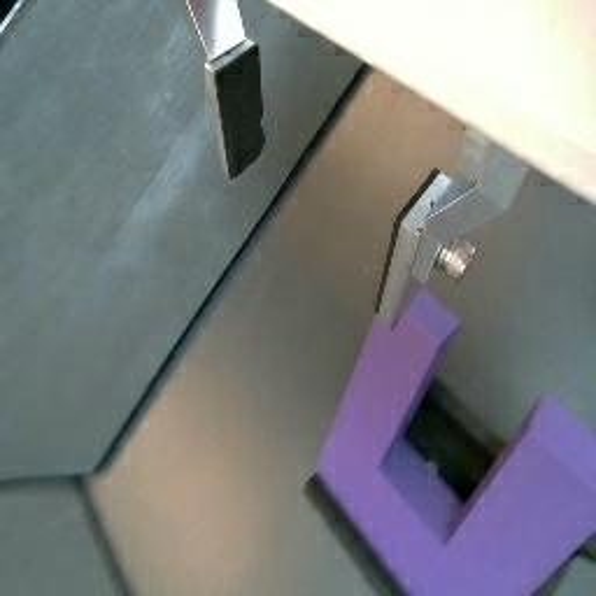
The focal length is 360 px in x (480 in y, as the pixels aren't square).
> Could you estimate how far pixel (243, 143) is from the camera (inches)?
6.3in
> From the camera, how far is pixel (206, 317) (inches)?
12.4in
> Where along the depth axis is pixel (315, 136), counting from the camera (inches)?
12.8in
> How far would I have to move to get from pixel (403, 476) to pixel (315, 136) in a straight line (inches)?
8.9in
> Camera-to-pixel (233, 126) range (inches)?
6.0in
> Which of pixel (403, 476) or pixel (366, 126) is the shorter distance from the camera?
pixel (403, 476)
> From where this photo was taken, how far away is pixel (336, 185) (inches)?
12.0in
